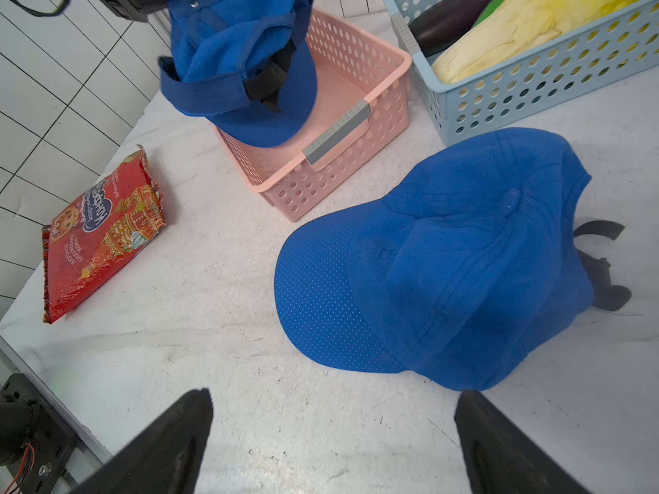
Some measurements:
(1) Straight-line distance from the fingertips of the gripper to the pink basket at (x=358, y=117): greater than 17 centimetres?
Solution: Yep
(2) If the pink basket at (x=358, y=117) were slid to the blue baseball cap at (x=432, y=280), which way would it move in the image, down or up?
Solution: Down
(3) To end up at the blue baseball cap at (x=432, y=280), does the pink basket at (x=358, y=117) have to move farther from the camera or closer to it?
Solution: Closer
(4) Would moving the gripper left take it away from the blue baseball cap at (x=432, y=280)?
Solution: Yep
